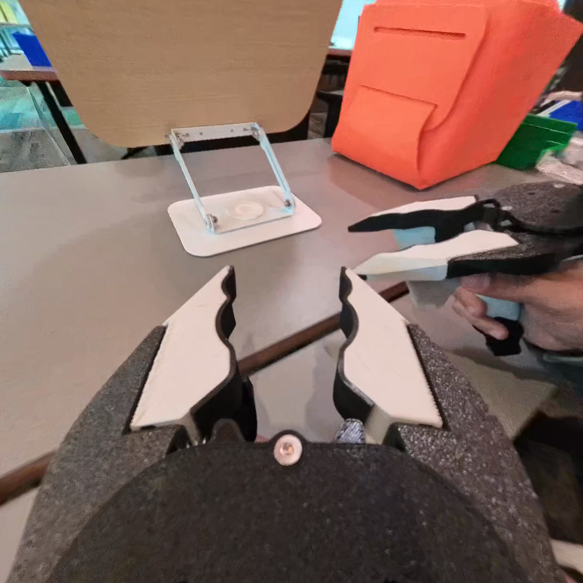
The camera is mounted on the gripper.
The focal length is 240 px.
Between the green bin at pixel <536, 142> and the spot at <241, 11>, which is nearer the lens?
The spot at <241, 11> is closer to the camera.
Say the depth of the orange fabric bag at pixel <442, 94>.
About 420 millimetres.
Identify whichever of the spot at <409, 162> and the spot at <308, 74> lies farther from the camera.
That would be the spot at <409, 162>.
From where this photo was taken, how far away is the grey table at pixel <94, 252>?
Estimated at 327 millimetres.
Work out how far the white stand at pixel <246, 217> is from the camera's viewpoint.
Maybe 398 millimetres.
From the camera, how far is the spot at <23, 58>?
Roughly 1264 millimetres from the viewpoint.
